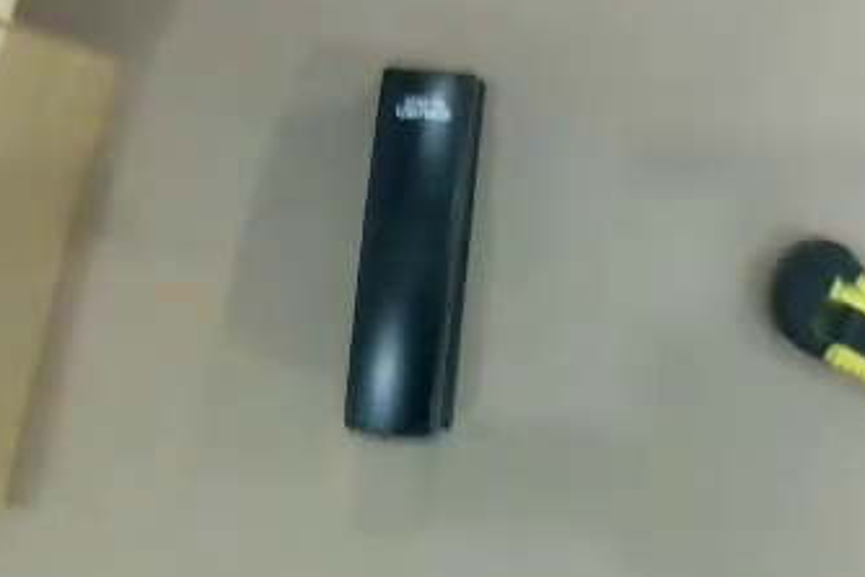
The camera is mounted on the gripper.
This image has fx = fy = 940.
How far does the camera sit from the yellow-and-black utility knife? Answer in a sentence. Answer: In camera coordinates, the yellow-and-black utility knife has a depth of 0.296 metres.
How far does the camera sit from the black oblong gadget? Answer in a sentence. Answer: In camera coordinates, the black oblong gadget has a depth of 0.269 metres.
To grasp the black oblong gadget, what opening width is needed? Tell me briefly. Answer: The black oblong gadget is roughly 0.033 metres across.
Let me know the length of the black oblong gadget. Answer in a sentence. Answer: From one end to the other, the black oblong gadget is roughly 0.109 metres.
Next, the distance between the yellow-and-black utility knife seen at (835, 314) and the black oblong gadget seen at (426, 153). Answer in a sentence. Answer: The direct distance between the yellow-and-black utility knife seen at (835, 314) and the black oblong gadget seen at (426, 153) works out to 0.146 metres.
